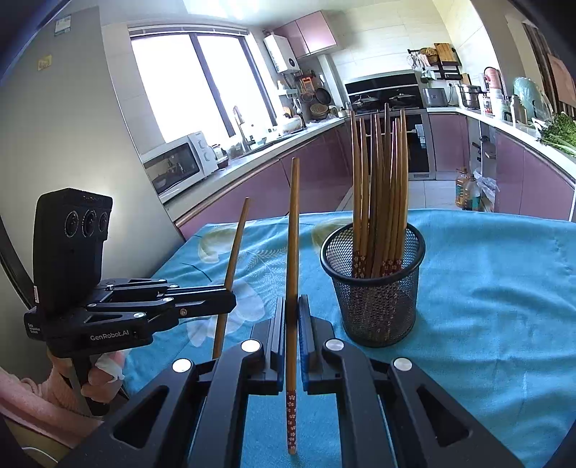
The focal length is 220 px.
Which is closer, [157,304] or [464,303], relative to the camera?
[157,304]

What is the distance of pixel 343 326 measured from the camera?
0.715 ft

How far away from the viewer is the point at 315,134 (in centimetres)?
148.6

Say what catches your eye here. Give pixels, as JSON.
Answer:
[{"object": "black mesh cup", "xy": [374, 288]}]

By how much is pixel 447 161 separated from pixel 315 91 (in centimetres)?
174.2

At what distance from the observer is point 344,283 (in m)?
0.15

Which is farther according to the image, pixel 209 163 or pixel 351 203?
pixel 351 203

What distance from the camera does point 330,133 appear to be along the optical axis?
175.3 cm

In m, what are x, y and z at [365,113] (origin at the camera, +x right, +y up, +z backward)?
(0.806, 1.418, -1.900)

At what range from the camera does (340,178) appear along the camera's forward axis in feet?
6.36

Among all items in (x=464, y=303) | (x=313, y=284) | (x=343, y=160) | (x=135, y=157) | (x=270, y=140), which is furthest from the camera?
(x=343, y=160)

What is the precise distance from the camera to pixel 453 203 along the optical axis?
57.87 inches

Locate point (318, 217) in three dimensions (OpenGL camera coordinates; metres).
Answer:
(0.056, 0.059, -0.409)

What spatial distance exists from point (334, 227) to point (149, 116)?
1.33 m

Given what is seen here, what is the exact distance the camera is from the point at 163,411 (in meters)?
0.04

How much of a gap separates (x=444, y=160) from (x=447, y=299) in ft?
7.38

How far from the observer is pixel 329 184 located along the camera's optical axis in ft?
5.63

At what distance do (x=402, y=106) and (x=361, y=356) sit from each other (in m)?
2.46
